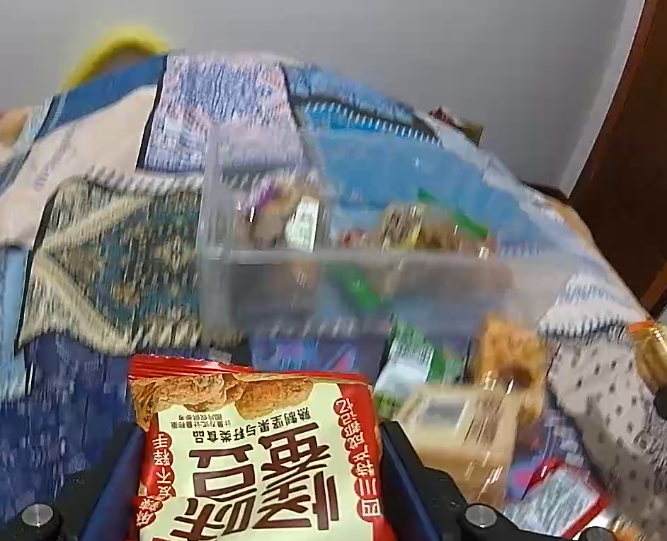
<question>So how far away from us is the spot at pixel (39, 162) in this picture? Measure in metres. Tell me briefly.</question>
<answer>0.374 m.</answer>
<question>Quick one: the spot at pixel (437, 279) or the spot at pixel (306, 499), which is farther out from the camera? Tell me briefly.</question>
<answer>The spot at pixel (437, 279), it's more distant.</answer>
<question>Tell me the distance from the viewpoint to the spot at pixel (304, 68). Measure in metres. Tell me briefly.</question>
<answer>Its depth is about 0.620 m.</answer>
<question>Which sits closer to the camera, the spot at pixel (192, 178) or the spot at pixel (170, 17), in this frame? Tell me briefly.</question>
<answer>The spot at pixel (192, 178) is nearer the lens.</answer>
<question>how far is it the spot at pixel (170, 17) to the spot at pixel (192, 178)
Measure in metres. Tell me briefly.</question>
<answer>It comes to 1.062 m.</answer>
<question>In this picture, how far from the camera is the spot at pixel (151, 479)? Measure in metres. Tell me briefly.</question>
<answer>Roughly 0.086 m from the viewpoint.</answer>
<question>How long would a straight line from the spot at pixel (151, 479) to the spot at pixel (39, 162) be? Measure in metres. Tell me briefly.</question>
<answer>0.425 m or so.</answer>
